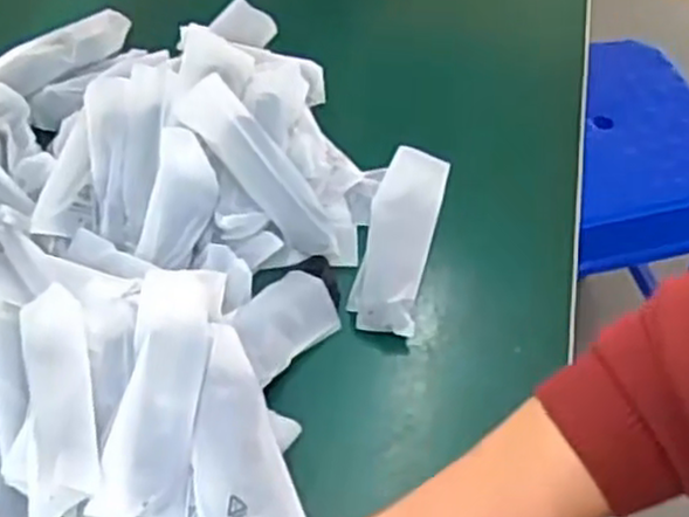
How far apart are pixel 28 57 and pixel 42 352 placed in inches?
11.86

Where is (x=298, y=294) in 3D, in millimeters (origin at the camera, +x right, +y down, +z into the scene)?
(-33, 25, 609)

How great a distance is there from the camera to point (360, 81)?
5.209 feet

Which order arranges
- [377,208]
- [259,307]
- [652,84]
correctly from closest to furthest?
[259,307] < [377,208] < [652,84]

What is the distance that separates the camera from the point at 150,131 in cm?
65.1

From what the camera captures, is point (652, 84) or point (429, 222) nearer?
point (429, 222)

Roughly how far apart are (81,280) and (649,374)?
1.205ft

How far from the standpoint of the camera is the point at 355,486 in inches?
21.33

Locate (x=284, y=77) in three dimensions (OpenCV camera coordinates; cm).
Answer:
(-5.0, -15.3, 71.9)

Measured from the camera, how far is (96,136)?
2.118ft

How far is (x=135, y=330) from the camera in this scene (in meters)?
0.56

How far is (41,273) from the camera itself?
1.907 ft

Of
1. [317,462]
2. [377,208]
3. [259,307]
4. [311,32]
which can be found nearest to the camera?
[317,462]

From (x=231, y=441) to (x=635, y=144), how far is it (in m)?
0.74

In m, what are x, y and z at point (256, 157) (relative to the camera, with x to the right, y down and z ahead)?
(-0.063, -0.072, 0.611)

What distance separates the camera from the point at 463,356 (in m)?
0.62

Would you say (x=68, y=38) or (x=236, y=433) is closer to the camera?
(x=236, y=433)

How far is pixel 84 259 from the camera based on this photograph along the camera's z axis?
1.990 ft

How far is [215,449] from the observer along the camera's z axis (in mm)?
503

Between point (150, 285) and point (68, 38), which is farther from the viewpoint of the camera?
point (68, 38)

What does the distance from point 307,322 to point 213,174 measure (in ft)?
0.42

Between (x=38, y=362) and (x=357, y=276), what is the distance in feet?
0.77
